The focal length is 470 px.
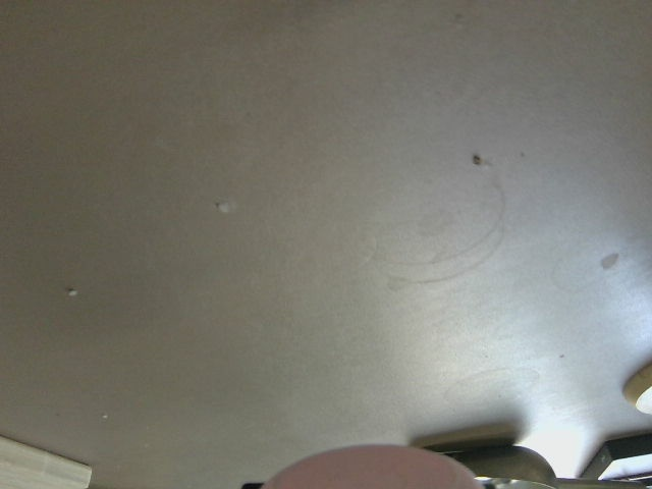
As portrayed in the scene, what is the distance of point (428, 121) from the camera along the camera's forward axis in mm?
151

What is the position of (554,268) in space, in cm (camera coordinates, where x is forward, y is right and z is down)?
(22.6, 10.9, 1.2)

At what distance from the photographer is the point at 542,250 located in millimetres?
214

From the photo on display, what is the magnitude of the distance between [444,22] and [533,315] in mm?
186

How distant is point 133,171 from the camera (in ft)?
0.506

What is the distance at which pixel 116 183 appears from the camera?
0.516ft

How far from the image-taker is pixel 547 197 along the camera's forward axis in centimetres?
18.6

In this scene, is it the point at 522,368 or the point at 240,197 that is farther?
the point at 522,368

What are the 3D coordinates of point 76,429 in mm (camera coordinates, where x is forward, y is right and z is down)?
(315, -168, 125)

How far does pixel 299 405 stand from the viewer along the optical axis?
32.6cm

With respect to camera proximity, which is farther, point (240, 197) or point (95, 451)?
point (95, 451)

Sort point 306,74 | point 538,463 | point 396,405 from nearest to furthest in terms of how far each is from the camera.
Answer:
point 306,74 < point 396,405 < point 538,463

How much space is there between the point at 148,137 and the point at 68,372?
0.171 meters

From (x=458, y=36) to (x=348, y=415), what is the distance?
0.950ft

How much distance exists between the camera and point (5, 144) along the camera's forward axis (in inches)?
5.56

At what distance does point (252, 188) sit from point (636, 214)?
6.38 inches

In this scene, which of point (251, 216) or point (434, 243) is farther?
point (434, 243)

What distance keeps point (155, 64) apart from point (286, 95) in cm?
3.7

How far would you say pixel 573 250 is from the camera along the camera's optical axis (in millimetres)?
216

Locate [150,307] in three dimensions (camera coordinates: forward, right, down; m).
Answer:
(0.215, -0.081, 0.029)

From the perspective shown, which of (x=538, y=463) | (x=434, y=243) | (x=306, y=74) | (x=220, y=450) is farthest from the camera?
(x=538, y=463)

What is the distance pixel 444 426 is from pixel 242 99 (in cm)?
34.6

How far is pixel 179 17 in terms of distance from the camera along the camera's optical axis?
11.8 cm
